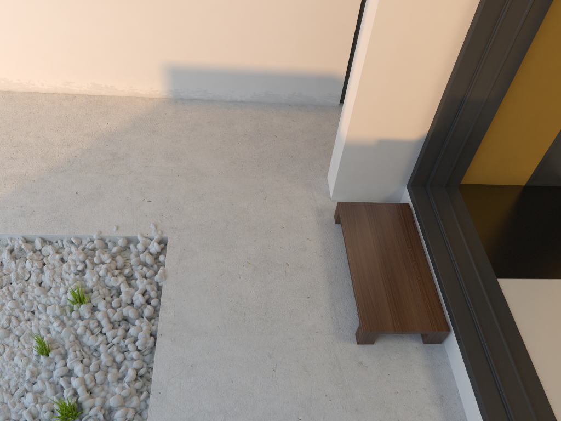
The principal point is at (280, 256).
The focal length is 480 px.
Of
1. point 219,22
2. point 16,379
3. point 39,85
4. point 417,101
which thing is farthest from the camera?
point 39,85

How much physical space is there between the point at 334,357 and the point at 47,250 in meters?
1.32

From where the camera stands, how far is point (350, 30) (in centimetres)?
260

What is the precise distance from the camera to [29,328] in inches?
73.1

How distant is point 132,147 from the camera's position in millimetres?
2544

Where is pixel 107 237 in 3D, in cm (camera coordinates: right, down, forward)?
(-77, -8, 217)

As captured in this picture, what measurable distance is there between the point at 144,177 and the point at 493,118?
165cm

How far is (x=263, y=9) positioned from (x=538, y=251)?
5.86ft

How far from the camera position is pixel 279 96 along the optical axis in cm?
289

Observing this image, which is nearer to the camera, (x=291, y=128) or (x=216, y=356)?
(x=216, y=356)

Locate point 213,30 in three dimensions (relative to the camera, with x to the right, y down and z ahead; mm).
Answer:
(-355, -1192, 2555)

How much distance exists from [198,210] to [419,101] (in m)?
1.10

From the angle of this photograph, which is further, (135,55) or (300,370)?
(135,55)

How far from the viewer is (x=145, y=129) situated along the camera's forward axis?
2.65 metres

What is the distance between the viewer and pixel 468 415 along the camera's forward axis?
176cm

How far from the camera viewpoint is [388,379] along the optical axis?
1.84 meters

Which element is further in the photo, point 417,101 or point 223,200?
point 223,200

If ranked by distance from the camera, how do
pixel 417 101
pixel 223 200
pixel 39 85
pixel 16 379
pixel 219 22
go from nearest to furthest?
pixel 16 379, pixel 417 101, pixel 223 200, pixel 219 22, pixel 39 85

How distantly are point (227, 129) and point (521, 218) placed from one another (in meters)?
1.59

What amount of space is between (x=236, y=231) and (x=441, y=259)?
3.01 feet

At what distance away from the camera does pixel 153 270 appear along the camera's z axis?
211cm

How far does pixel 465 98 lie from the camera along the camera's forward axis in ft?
6.44

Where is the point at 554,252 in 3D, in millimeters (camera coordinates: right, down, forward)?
(1223, -15, 2157)
